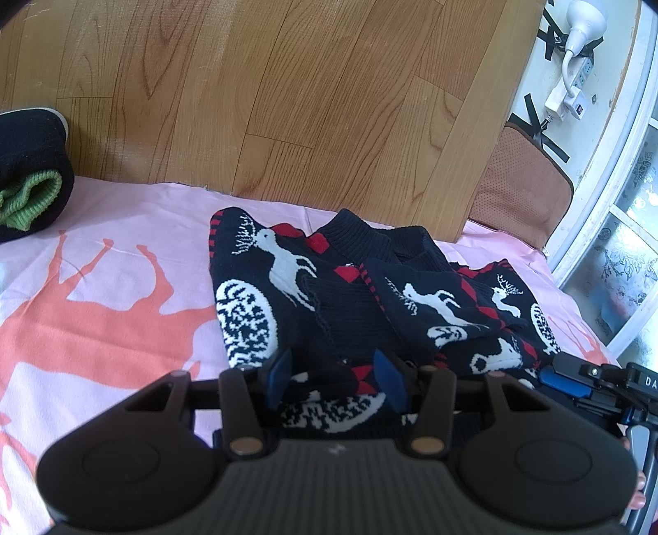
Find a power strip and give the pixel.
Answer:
[578,78]

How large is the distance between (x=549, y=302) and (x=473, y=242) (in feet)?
0.616

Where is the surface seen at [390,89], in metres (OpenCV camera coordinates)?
(0.073, -0.251, 0.346)

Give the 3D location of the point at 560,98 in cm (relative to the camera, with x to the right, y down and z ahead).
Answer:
(40.3, -32.5, 36.8)

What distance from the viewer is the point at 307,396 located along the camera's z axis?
15.5 cm

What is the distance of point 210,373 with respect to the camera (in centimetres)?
15.8

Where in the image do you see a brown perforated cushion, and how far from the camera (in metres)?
(518, 181), 0.489 metres

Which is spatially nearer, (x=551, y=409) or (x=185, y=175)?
(x=551, y=409)

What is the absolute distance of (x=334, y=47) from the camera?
0.295 metres

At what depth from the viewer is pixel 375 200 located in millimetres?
443

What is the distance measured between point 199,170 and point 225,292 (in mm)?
240

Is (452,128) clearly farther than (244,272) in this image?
Yes

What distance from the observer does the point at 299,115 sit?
1.119ft

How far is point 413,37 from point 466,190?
0.265 metres

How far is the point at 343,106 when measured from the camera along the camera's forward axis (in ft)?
1.141

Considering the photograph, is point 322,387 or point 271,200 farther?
point 271,200

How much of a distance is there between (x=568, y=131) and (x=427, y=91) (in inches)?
14.89

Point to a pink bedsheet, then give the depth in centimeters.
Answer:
(123, 230), 22.7 centimeters

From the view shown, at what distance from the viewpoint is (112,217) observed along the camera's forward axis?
23.3 cm

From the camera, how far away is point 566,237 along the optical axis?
0.622 m
